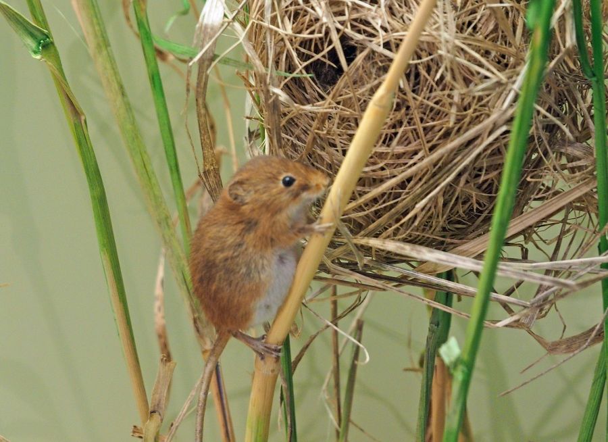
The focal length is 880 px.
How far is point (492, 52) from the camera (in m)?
0.18
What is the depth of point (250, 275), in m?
0.20
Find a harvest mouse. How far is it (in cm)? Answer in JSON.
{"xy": [250, 249], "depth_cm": 20.2}
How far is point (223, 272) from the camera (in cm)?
20.1
